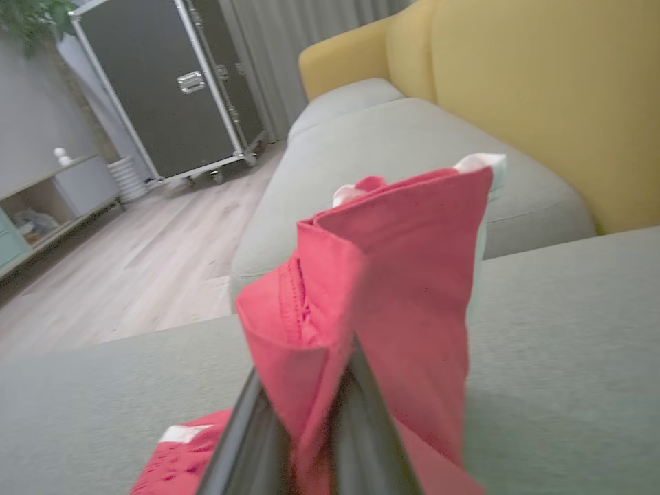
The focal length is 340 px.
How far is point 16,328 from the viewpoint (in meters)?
1.404

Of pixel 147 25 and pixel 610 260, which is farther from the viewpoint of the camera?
pixel 147 25

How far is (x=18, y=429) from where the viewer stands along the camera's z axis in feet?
0.932

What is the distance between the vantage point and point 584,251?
0.330 metres

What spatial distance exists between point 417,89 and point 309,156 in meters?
0.864

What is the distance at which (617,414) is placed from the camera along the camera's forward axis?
0.179 meters

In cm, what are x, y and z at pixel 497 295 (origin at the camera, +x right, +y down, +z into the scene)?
(14.0, 4.0, 29.0)

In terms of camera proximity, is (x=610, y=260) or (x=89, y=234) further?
(x=89, y=234)

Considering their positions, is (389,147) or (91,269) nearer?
(389,147)

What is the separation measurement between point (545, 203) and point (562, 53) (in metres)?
0.236

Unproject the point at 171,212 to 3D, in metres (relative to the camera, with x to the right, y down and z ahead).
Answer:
(-1.102, -0.247, 2.312)

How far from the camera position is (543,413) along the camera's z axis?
0.188 meters

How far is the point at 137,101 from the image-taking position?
7.546 feet

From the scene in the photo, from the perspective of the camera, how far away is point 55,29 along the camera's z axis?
2572 millimetres

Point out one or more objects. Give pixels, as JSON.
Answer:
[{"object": "red cloth", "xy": [390, 276]}]

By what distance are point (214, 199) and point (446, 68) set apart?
5.267 ft

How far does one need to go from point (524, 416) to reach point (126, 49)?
2778 mm

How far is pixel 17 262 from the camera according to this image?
177.7 centimetres
